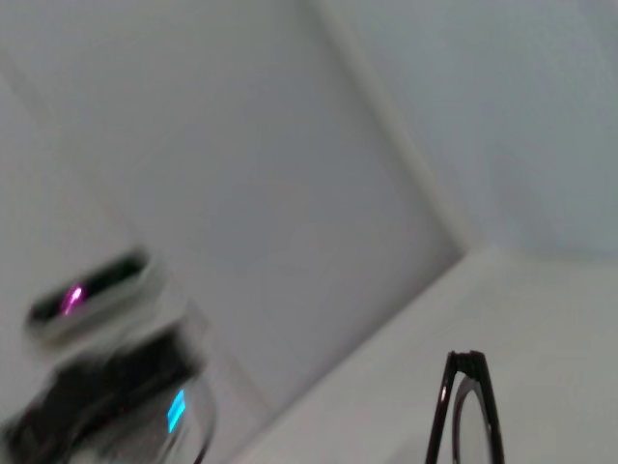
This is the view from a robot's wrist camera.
Q1. From the camera, how far is the surface at [179, 87]?
A1. It's roughly 71.1 centimeters from the lens.

Q2. what is distance of the surface at [337, 313] to the camera
A2. Around 79.9 centimeters.

Q3. Kindly provide the distance between the surface at [332, 340] and the surface at [126, 145].
A3. ~36.6 centimeters

Q4. distance from camera to the surface at [465, 181]?
A4. Close to 75.8 centimeters.

Q5. If I'm looking through this camera, how far away is the surface at [286, 152]?
A5. Depth: 75.8 centimeters.

Q6. Depth estimate for the surface at [126, 145], please.
A6. Close to 69.9 centimeters.

